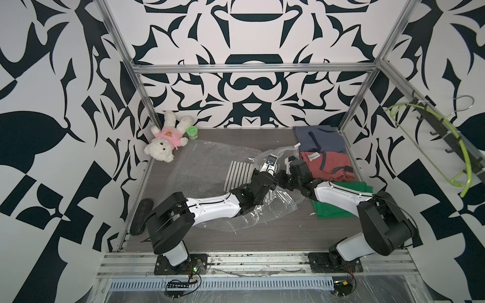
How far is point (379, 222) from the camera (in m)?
0.453
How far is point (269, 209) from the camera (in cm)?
76.5
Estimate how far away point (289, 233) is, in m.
0.836
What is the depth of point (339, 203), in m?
0.565
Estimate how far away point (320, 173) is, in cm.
100.4
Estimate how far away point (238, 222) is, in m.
0.859
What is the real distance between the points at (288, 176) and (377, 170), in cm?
50.3
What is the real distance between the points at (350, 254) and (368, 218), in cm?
23.2
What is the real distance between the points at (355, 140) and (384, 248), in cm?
82.2
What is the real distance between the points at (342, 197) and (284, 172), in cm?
29.1
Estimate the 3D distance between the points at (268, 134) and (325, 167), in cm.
37.8
